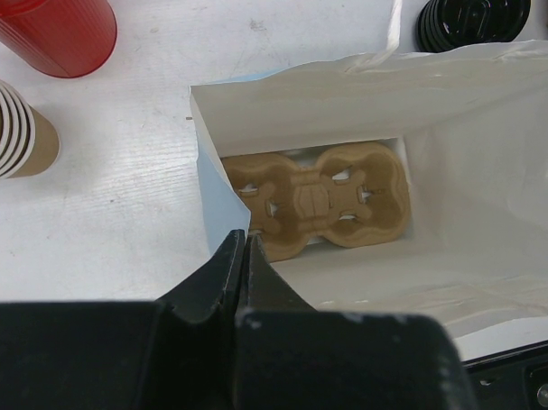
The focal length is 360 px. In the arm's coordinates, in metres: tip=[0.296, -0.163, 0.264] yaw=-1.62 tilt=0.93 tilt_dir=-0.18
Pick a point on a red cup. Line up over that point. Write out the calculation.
Red cup: pixel (57, 22)
Where the gripper would land: (218, 222)
Offset right in the picture ≈ -0.133 m
Offset up in the picture ≈ 0.159 m
Picture right, in the arm's axes = (cos(yaw), sin(yaw)) = (cos(-1.62), sin(-1.62)) = (-0.049, -0.999)
Picture up, in the arm's axes = (-sin(yaw), cos(yaw)) = (0.999, -0.049)
Move = offset right * picture right + offset up * picture up = -0.133 * (-0.049, -0.999) + 0.159 * (0.999, -0.049) = (0.165, 0.125) m
New position = tip + move = (0.296, -0.163) + (0.165, 0.125) = (0.461, -0.038) m
Distance to move = sqrt(0.165^2 + 0.125^2) = 0.207 m
Already lined up (within 0.02 m)? 0.207 >= 0.02, so no
